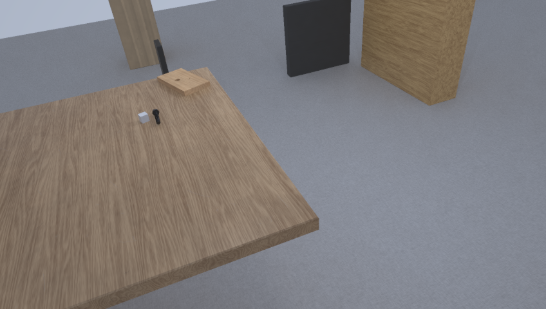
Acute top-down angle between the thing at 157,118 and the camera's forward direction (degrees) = 17°
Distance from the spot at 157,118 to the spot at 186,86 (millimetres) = 176 mm
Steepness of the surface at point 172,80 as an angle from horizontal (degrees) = 1°
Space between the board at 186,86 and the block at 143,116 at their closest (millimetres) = 134 mm
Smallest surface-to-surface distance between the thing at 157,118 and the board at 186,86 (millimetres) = 103 mm
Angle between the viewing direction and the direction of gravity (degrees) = 55°
